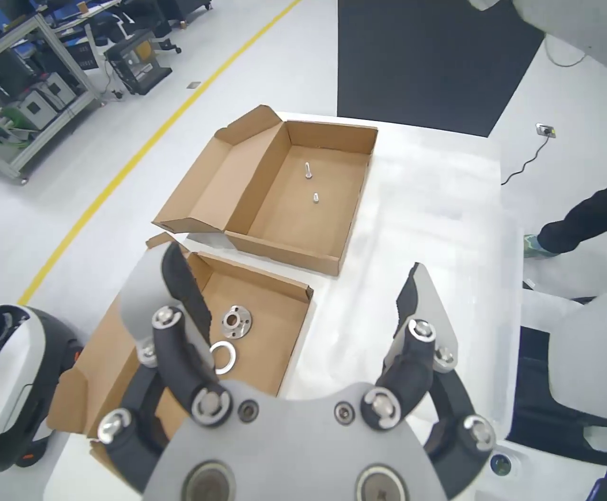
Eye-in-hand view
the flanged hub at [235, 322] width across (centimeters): 5.6
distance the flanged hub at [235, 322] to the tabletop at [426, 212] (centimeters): 41.2
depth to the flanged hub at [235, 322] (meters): 0.386
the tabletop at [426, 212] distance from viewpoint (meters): 0.436
